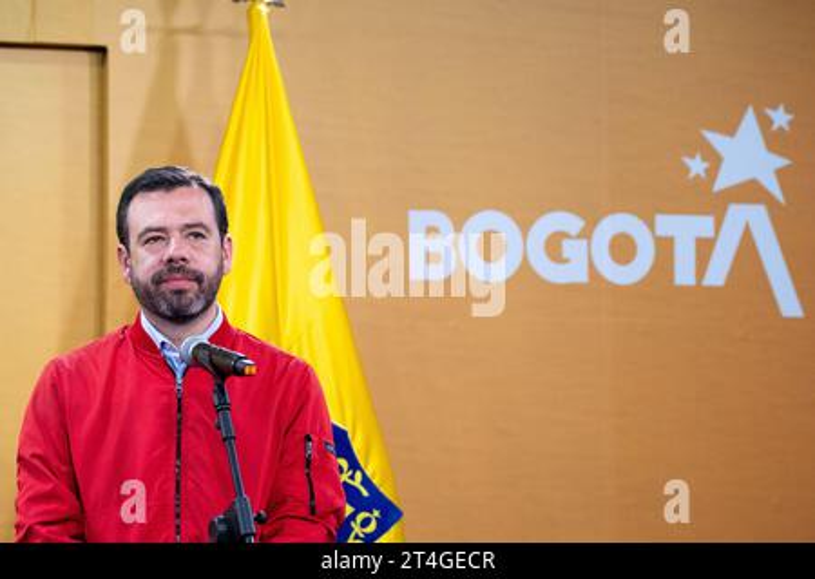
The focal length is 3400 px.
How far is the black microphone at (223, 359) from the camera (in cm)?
454.9
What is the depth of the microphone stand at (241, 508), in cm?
451.0
